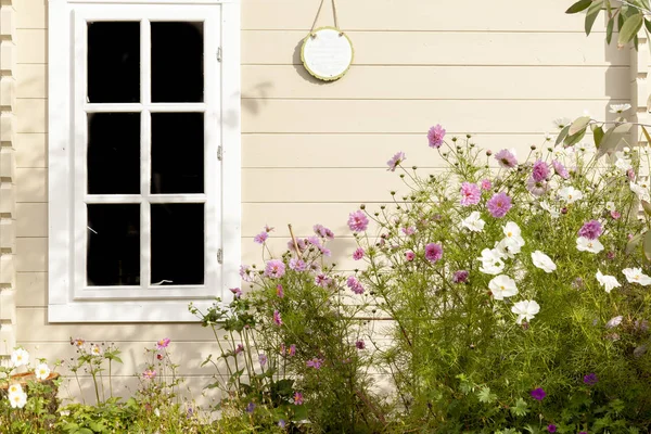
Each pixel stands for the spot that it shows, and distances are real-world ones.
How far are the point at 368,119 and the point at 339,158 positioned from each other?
0.87 ft

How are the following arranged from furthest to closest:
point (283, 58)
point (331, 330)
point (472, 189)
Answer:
point (283, 58) → point (331, 330) → point (472, 189)

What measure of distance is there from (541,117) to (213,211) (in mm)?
1842

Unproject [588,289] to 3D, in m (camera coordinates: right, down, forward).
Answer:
(0.98, 0.27, 2.94)

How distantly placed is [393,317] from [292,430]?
795 mm

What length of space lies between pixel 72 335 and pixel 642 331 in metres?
2.81

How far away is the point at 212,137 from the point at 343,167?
2.37ft

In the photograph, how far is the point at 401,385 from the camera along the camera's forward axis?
3807 mm

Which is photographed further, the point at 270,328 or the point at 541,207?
the point at 270,328

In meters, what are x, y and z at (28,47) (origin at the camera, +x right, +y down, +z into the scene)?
(-1.59, -0.91, 4.22)

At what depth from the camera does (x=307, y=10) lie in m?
4.24

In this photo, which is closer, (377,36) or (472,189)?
(472,189)

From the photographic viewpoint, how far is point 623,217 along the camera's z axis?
3412mm

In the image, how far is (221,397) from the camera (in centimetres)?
412

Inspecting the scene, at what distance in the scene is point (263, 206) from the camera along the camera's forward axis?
13.8 ft

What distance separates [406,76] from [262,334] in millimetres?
1594

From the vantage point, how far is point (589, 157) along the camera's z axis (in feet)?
13.8

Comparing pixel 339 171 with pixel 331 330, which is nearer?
pixel 331 330

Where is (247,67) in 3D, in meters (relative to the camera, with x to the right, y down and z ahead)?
(-0.42, -0.80, 4.23)

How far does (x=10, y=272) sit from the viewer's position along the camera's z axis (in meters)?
4.09

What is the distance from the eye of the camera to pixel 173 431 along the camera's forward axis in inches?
142

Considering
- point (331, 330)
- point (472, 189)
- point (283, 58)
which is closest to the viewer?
point (472, 189)

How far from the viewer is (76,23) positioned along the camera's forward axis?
165 inches
